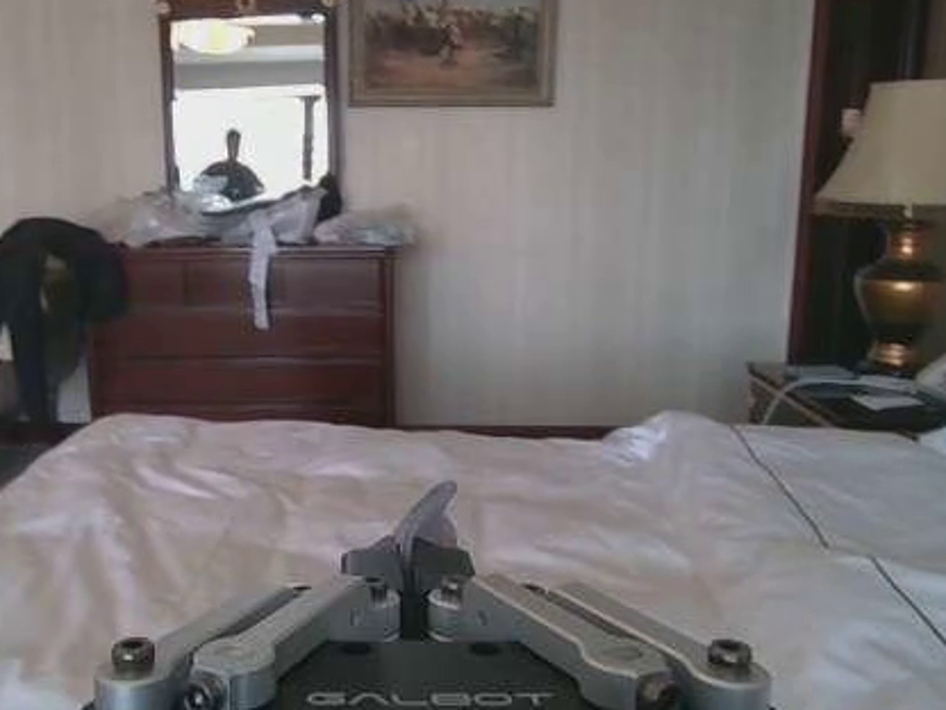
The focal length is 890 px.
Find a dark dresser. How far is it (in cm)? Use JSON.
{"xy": [242, 337], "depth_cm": 330.6}
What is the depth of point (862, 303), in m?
2.316
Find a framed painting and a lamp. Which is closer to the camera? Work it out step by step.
Framed painting: pixel (455, 23), depth ~ 348.4 cm
Lamp: pixel (913, 194), depth ~ 208.7 cm
Depths: 208.7 < 348.4
Closer to the camera: lamp
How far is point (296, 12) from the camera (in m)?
3.484
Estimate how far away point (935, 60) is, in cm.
249.6
